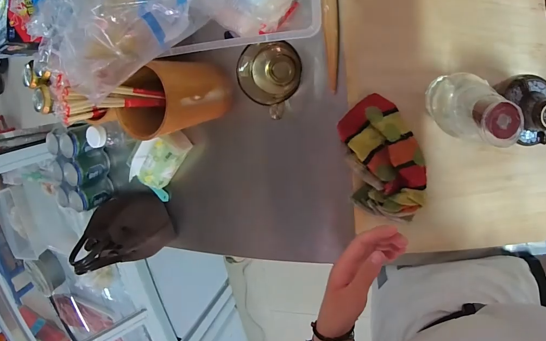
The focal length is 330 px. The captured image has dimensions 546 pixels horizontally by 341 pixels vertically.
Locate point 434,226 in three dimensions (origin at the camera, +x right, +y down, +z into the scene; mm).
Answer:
(293, 110, 560)

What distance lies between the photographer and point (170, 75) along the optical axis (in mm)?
469

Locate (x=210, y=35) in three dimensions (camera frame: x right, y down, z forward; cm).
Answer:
(-13.4, -26.8, 63.0)

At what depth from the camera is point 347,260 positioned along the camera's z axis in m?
0.351

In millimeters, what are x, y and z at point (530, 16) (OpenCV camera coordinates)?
(427, -255, 392)

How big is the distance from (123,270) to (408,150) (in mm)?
1063

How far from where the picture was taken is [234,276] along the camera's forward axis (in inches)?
72.63

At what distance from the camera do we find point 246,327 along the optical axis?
188.9 centimetres

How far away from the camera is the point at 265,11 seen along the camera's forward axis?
44.1 centimetres

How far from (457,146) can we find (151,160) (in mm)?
571

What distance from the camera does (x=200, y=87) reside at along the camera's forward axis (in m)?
0.535

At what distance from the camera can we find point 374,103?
50.5 centimetres

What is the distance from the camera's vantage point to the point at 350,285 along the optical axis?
33.9 cm

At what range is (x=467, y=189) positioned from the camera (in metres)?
0.505
